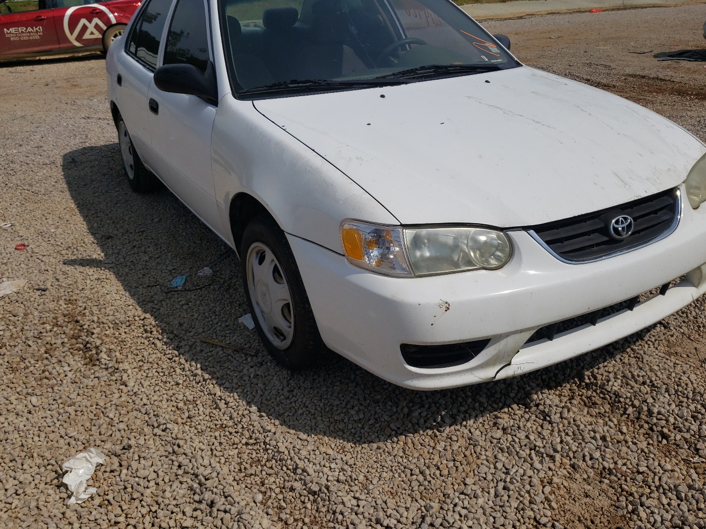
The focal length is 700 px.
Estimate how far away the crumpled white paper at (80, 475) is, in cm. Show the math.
Edge pixels: (89, 448), (75, 503)
Physical span ~ 21.1 cm
Apparent span = sqrt((89 - 75)**2 + (503 - 448)**2) = 57 px
Depth = focal length * physical span / apparent span = 700 * 21.1 / 57 = 259.1 cm
